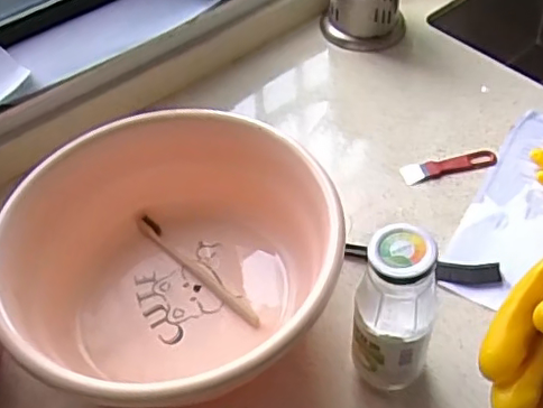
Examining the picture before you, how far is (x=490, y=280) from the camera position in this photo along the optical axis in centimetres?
63.5

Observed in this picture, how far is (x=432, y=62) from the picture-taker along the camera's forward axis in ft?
2.868

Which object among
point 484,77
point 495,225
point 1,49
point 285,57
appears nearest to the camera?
point 495,225

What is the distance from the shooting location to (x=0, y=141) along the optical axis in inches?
28.89

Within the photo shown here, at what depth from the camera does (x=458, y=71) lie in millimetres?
849

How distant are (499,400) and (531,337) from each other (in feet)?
0.102

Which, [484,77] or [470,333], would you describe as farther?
[484,77]

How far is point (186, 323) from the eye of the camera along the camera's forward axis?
2.055 feet

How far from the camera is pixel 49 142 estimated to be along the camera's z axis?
30.19 inches

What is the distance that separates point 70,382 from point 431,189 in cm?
42.4

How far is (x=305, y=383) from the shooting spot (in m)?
0.583

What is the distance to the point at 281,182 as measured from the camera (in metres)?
0.648

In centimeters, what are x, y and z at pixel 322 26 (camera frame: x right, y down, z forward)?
(7.3, -25.4, 92.1)

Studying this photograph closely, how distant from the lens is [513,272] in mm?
640

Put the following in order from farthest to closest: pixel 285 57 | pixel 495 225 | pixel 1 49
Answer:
pixel 285 57 → pixel 1 49 → pixel 495 225

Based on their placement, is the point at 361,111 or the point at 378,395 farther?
the point at 361,111

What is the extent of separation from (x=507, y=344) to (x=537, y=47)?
1068 millimetres

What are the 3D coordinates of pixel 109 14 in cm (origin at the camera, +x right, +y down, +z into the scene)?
(-20.0, -23.6, 80.9)

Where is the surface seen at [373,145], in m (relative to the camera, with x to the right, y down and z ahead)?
(0.121, -0.070, 0.771)

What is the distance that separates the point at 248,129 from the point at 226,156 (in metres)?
0.045

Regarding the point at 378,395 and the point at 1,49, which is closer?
the point at 378,395

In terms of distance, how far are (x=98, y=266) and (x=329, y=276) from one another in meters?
0.266

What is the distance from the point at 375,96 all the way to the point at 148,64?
0.930ft
